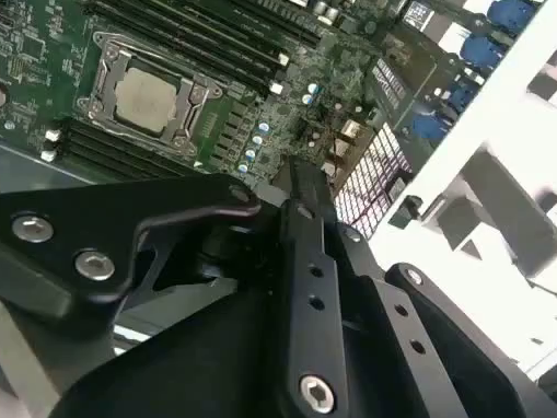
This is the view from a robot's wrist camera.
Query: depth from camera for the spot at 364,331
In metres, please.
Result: Somewhere near 0.096 m.
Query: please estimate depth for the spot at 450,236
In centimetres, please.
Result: Roughly 39.6 cm.
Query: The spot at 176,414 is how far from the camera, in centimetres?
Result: It's roughly 6.1 cm from the lens.
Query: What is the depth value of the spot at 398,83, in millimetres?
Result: 256 mm or so.
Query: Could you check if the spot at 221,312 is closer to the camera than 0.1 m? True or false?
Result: true
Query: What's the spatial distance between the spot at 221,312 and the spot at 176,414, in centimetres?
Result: ~2.5 cm
